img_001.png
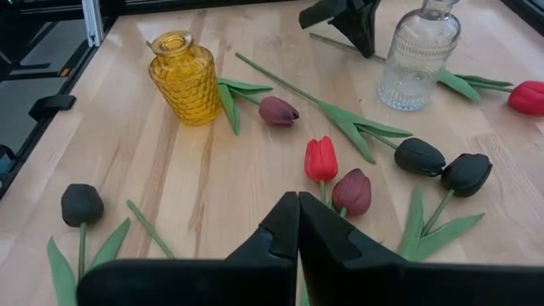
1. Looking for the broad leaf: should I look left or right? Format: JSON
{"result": "left"}
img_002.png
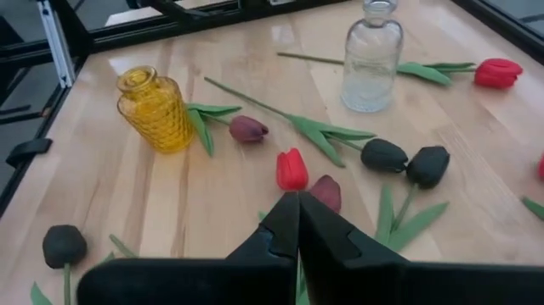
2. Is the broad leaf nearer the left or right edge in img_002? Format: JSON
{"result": "right"}
